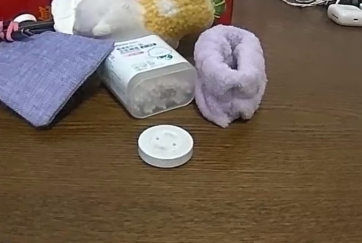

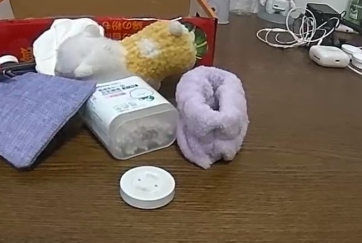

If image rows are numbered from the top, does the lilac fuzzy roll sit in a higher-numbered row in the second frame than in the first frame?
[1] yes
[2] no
[1]
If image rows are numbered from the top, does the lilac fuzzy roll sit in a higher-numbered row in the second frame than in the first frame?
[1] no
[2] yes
[2]
